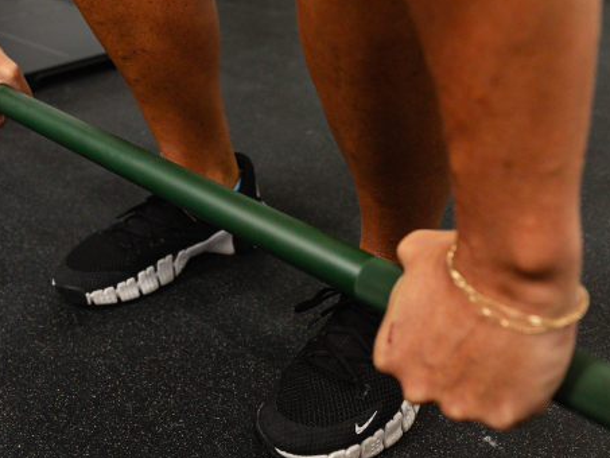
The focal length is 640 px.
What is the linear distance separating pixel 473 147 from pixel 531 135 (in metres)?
0.03

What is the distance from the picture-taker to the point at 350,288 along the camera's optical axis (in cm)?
44

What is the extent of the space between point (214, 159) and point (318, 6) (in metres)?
0.42

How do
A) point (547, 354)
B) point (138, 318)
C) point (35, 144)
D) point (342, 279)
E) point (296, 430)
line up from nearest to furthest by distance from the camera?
point (547, 354) → point (342, 279) → point (296, 430) → point (138, 318) → point (35, 144)

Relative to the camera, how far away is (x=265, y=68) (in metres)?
1.83

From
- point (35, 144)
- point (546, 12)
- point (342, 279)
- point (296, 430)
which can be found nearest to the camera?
point (546, 12)

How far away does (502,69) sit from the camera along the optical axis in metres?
0.30

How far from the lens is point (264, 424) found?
2.22 ft

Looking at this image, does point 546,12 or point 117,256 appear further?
point 117,256

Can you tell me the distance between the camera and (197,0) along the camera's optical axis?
30.1 inches

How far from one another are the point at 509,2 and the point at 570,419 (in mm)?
575

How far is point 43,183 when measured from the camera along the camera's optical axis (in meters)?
1.19

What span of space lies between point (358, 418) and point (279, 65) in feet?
4.47

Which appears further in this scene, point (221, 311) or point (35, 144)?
point (35, 144)

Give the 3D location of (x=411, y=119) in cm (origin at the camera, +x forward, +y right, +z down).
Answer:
(55, 9, -9)

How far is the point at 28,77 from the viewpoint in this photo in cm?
157

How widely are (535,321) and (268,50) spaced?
5.78 feet

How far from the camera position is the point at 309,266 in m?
0.46

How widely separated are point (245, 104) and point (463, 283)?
1279mm

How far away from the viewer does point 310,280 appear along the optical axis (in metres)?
0.95

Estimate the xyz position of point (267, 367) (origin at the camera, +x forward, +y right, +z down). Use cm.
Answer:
(79, -5, 17)

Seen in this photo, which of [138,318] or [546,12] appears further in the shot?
[138,318]

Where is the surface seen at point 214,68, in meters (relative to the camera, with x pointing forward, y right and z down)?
(0.83, -0.12, -0.21)
